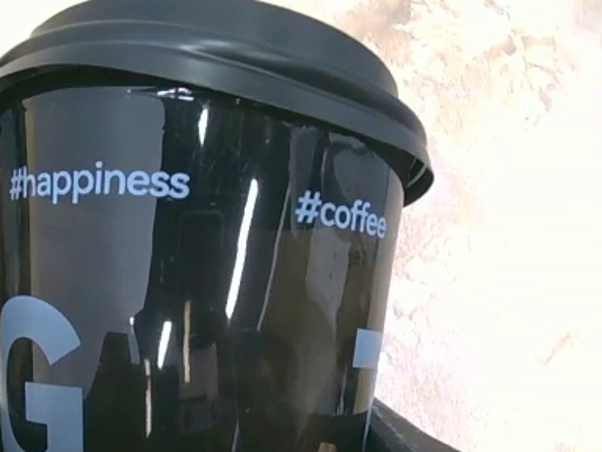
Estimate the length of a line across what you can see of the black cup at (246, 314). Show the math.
Real size: about 6.6 cm
Edge pixels: (2, 338), (384, 302)
Size in the image = sqrt((384 - 2)^2 + (338 - 302)^2) = 384 px
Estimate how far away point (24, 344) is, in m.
0.097
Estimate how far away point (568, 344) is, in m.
0.193
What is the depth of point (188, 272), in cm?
8.9
